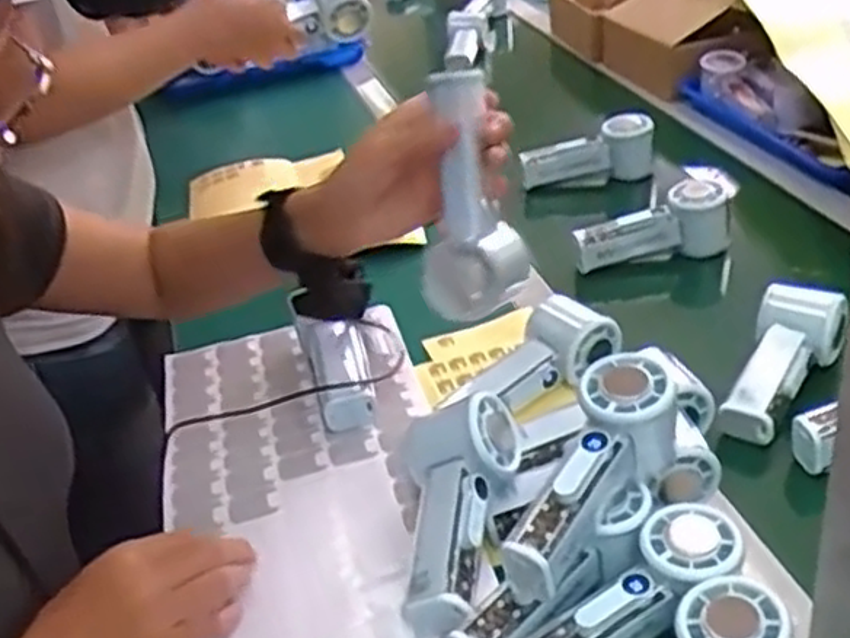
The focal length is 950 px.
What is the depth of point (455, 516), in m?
0.555
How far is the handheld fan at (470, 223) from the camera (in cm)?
58.6
